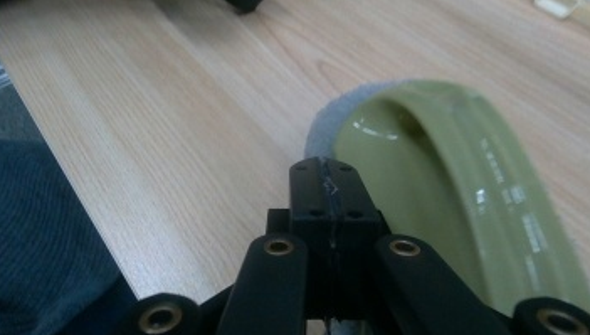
**Question:** Quick check: how far is the spot at (589, 69) from the dark sleeve at (2, 243)?
A: 30 centimeters B: 7 centimeters C: 15 centimeters
**Answer:** A

**Question:** How far does the spot at (148, 271) sit from the spot at (343, 46)?
A: 27 centimeters B: 14 centimeters
**Answer:** B

**Question:** what depth is the dark sleeve at (2, 243) at
A: 8 centimeters B: 17 centimeters
**Answer:** B

**Question:** the spot at (148, 271) further from lens than the spot at (540, 47)
A: Yes B: No
**Answer:** B

**Question:** Would you say the spot at (177, 197) is behind the spot at (343, 46), depth-wise, from the camera's view?
A: No B: Yes
**Answer:** A

